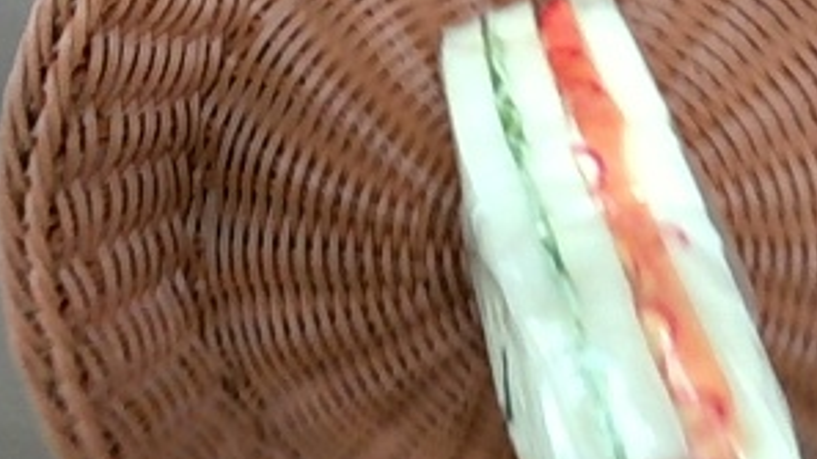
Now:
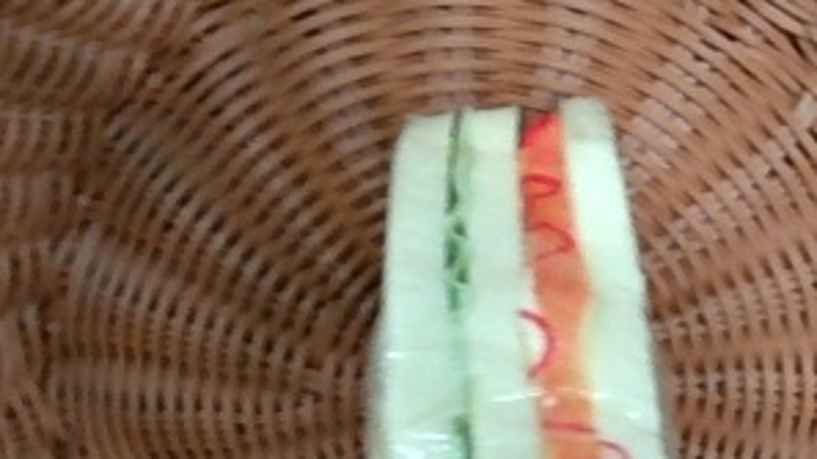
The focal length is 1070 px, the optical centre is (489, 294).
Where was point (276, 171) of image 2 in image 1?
[348, 105]
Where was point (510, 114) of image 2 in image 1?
[525, 5]
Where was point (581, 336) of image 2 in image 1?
[627, 156]
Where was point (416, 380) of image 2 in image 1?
[503, 219]
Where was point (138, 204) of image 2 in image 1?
[244, 164]
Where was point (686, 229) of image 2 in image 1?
[694, 65]
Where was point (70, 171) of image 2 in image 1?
[182, 152]
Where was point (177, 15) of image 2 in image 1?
out of view
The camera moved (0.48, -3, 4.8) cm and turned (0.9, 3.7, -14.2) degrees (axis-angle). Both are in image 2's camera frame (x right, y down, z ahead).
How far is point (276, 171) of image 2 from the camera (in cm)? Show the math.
Match in image 1: (348, 105)
Lens distortion: small
With the camera's turn undone = (348, 105) rotated by (-0.9, -3.7, 14.2) degrees = (327, 83)
Parallax in y = 83 - 171 = -88 px
Pixels from centre = 83 - 294 = -211 px
Depth = (focal length * move down - pixels from centre * move ahead) / parallax = (1070 * (-3) - (-211) * 4.8) / (-88) = (-3210 - (-1012.8)) / (-88) = -2197.2 / (-88) = 25.0 cm
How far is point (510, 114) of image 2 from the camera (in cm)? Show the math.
Match in image 1: (525, 5)
Lens distortion: small
With the camera's turn undone = (525, 5) rotated by (-0.9, -3.7, 14.2) degrees = (524, 32)
Parallax in y = 32 - 114 = -82 px
Pixels from centre = 32 - 294 = -262 px
Depth = (focal length * move down - pixels from centre * move ahead) / parallax = (1070 * (-3) - (-262) * 4.8) / (-82) = (-3210 - (-1257.6)) / (-82) = -1952.4 / (-82) = 23.8 cm
